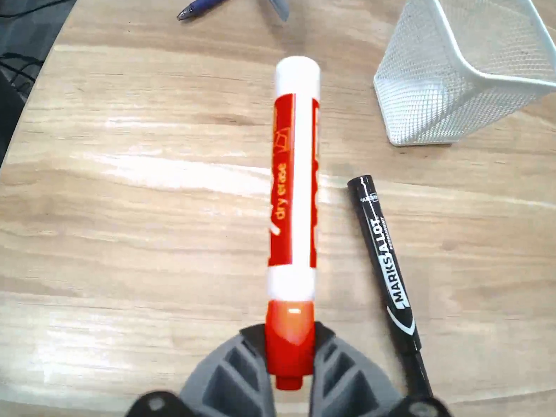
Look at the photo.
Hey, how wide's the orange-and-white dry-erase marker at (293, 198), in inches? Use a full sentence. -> A grasp on the orange-and-white dry-erase marker at (293, 198) requires a jaw opening of about 0.6 in.
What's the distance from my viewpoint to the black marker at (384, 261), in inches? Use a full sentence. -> The z-distance from the camera to the black marker at (384, 261) is 9.3 in.
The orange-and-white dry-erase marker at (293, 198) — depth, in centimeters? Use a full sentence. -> The orange-and-white dry-erase marker at (293, 198) lies at roughly 11.3 cm from the camera.
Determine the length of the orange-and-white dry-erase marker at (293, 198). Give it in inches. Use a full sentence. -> Based on the photo, the length of the orange-and-white dry-erase marker at (293, 198) is estimated at 4.6 in.
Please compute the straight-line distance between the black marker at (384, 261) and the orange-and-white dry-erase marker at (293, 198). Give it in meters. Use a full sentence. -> As the crow flies, the black marker at (384, 261) to the orange-and-white dry-erase marker at (293, 198) is 0.143 m.
